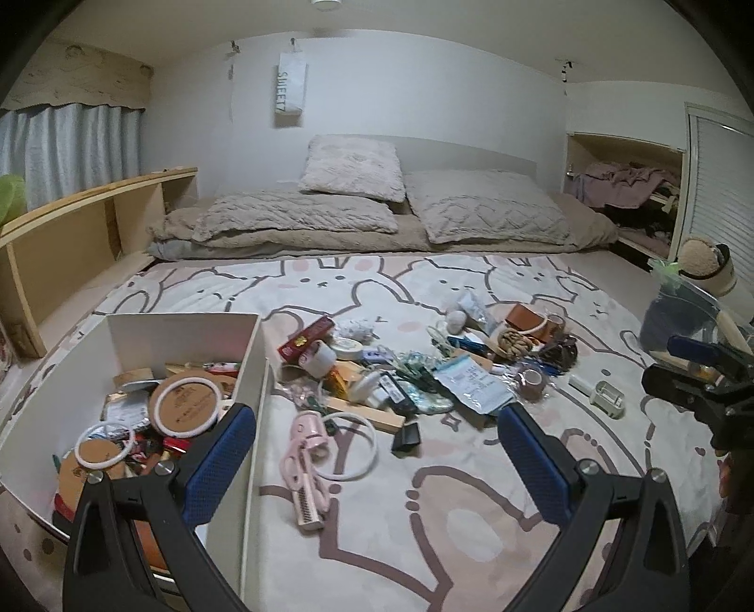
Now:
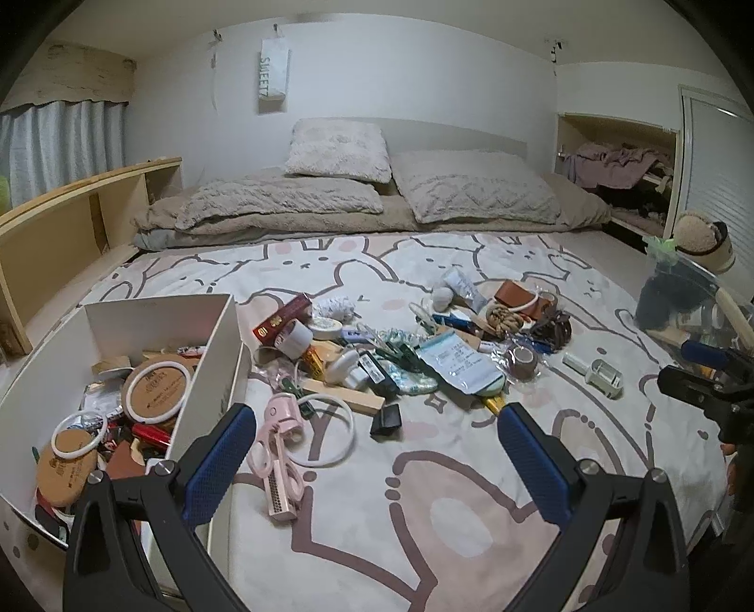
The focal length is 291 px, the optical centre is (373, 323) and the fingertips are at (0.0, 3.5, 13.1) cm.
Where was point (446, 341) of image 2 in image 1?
[461, 364]
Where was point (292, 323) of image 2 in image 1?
[317, 343]
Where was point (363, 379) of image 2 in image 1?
[384, 399]
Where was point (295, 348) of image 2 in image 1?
[319, 368]
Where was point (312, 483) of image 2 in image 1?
[337, 495]
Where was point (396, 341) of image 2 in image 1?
[414, 363]
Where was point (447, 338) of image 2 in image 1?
[462, 361]
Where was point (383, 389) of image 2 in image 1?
[402, 408]
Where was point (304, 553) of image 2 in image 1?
[331, 560]
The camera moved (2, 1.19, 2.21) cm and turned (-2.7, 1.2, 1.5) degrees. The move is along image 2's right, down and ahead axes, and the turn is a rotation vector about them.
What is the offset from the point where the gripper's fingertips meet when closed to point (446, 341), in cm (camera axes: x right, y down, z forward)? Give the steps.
Match in image 1: (461, 364)
Lens distortion: small
Without the rotation = (461, 364) rotated by (2.7, -1.2, -1.5) degrees = (455, 348)
Disparity in x = 455 - 446 = 9 px, too small to triangulate
Estimated depth ≈ 37.1 cm
Right of the camera ≈ 9.5 cm
Down from the camera ≈ 2.4 cm
Offset = (right, down, depth) - fingertips = (9.5, 2.4, 37.1) - (0.0, 3.5, 13.1) = (9.5, -1.1, 24.0) cm
Between the fingers? no
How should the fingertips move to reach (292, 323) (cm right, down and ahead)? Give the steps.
Match in image 1: (317, 343)
Lens distortion: too large to triangulate
Estimated depth ≈ 36.6 cm
Right of the camera ≈ -10.5 cm
Down from the camera ≈ 0.0 cm
Offset = (right, down, depth) - fingertips = (-10.5, 0.0, 36.6) - (0.0, 3.5, 13.1) = (-10.5, -3.5, 23.5) cm
Between the fingers? no
